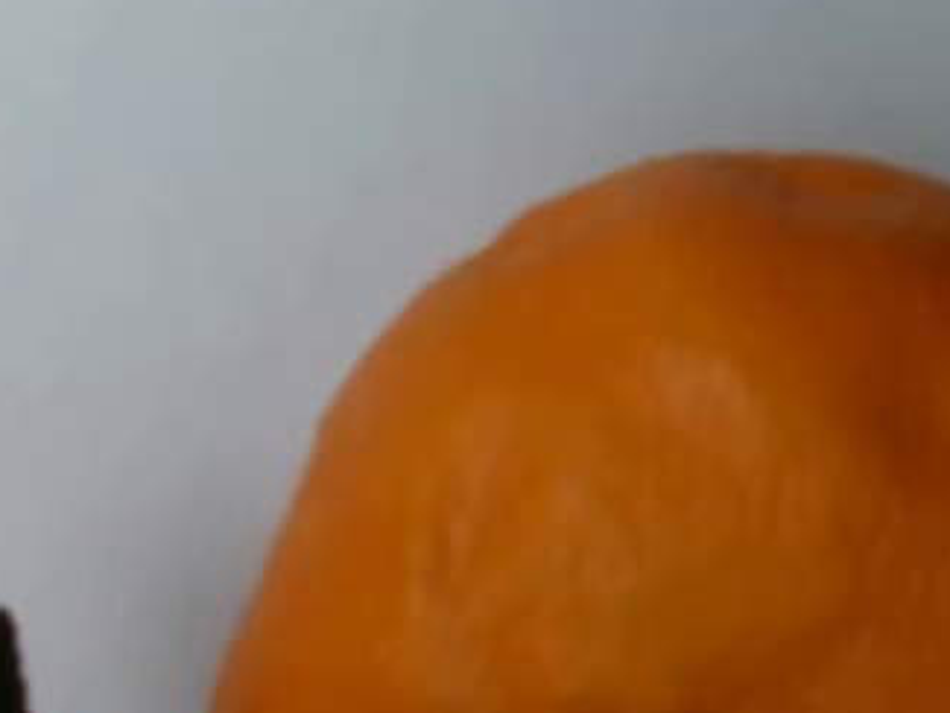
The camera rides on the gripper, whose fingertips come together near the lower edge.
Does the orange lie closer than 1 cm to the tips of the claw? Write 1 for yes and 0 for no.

0

